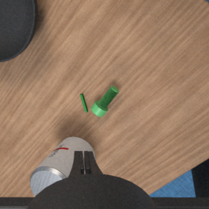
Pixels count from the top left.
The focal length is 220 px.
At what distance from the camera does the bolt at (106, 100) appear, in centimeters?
Depth: 34.0 centimeters.
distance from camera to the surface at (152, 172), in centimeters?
It's about 37.8 centimeters away.
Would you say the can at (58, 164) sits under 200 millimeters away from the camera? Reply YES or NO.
NO
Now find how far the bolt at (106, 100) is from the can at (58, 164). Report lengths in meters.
That's roughly 0.120 meters.
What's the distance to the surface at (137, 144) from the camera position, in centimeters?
The surface at (137, 144) sits about 36.9 centimeters away.
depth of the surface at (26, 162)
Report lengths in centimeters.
That's 44.9 centimeters.
